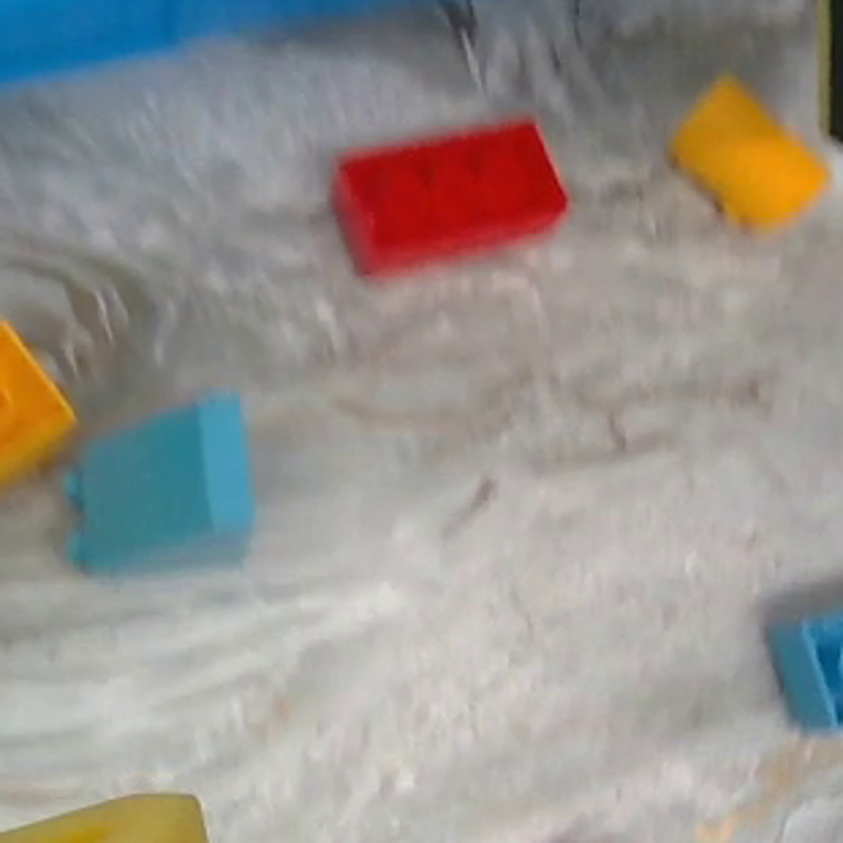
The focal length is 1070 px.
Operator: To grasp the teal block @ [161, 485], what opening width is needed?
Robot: ~0.037 m.
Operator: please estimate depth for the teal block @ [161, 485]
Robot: ~0.250 m.
